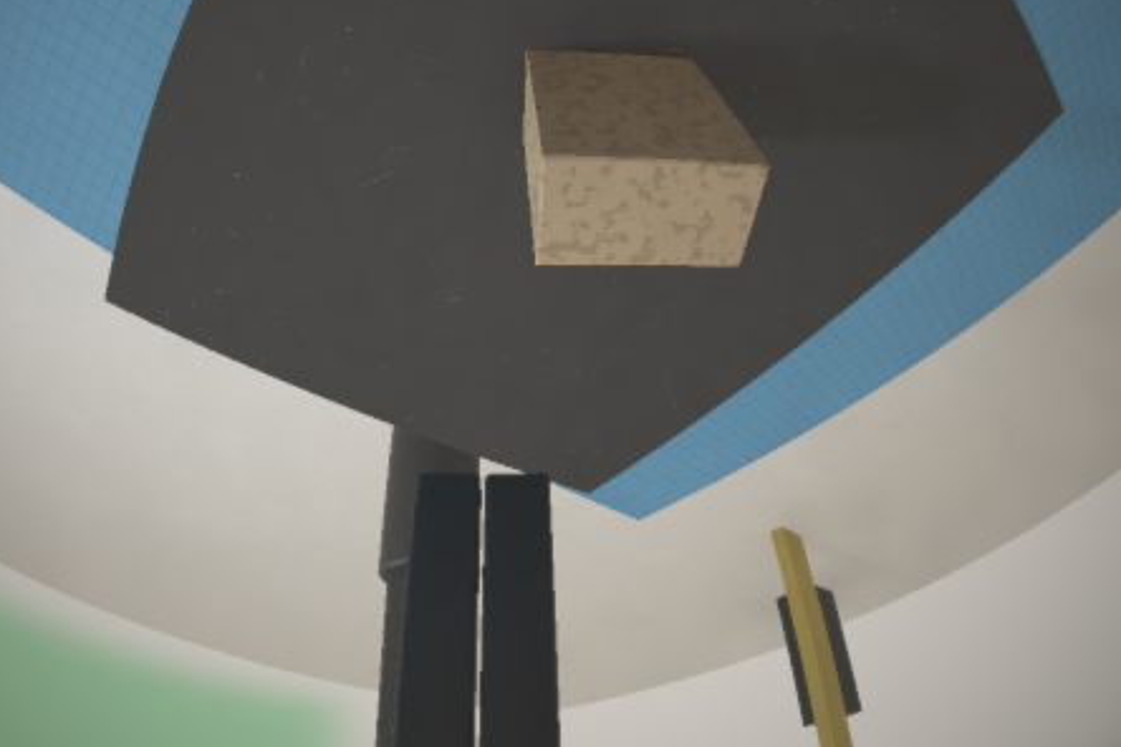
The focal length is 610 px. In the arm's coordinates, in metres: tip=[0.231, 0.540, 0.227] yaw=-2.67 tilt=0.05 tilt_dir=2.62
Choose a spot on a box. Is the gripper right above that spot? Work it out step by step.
Box: at (634, 162)
Where the gripper would land: (486, 132)
Gap right in the picture ≈ 0.040 m
Gap up in the picture ≈ 0.032 m, after correcting for the viewing angle (in raw pixels, the point is below the landing spot)
Picture right, in the arm's axes = (cos(yaw), sin(yaw)) = (cos(-2.67), sin(-2.67)) = (-0.891, -0.454)
Picture up, in the arm's axes = (-sin(yaw), cos(yaw)) = (0.454, -0.891)
Move = gap right · picture right + gap up · picture up = 0.040 · (-0.891, -0.454) + 0.032 · (0.454, -0.891) = (-0.021, -0.047) m
Target = tip + move = (0.231, 0.540) + (-0.021, -0.047) = (0.210, 0.493) m
Distance to move = √((-0.021)² + (-0.047)²) = 0.051 m
Lined up (within 0.02 m)? 0.051 ≥ 0.02, so no
